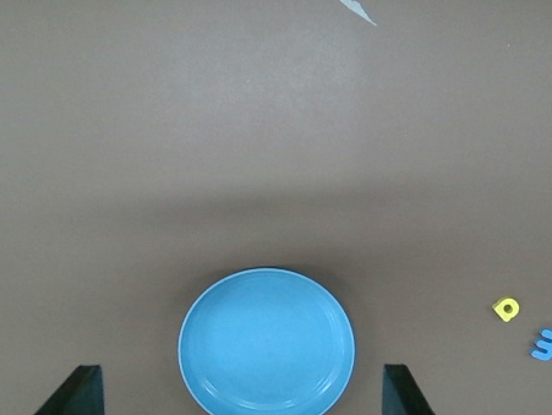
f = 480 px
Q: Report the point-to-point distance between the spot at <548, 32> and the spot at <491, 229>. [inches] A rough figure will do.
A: 9 inches
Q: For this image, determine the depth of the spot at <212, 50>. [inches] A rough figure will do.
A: 20 inches
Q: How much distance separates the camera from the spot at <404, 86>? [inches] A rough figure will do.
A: 20 inches
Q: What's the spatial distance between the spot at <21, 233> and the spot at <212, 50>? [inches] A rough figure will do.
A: 12 inches
